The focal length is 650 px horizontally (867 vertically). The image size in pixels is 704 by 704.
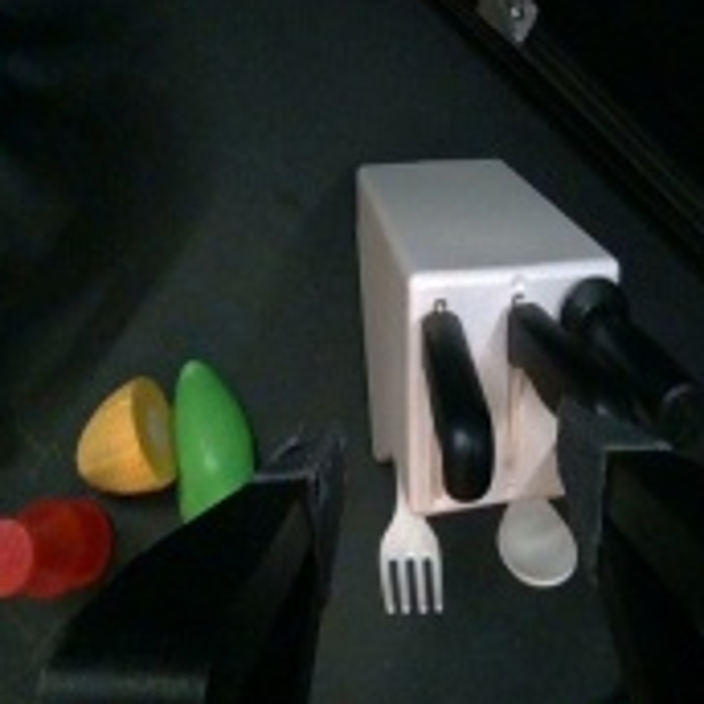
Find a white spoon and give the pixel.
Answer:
(538, 550)

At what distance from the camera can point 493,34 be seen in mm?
351

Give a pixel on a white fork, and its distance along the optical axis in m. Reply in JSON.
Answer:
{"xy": [407, 570], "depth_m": 0.246}

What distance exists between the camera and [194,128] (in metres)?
0.35

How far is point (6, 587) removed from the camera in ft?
0.78

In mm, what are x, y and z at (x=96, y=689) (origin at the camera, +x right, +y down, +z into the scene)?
(-28, 28, 73)

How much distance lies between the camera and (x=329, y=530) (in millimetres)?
134

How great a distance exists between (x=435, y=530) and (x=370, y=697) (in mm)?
69

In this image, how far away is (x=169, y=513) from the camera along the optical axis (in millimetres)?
317

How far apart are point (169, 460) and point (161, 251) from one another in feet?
0.27

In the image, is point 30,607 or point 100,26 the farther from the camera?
point 100,26

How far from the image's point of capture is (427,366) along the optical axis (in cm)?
18.2

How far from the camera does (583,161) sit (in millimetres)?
355

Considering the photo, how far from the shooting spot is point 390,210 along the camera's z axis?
25.8 centimetres

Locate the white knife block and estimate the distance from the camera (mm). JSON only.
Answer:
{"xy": [493, 309], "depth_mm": 201}

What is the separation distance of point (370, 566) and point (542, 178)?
0.604 ft

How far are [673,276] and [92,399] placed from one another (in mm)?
311

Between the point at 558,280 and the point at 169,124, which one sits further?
the point at 169,124

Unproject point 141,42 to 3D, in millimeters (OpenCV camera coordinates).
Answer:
(-109, -120, 351)
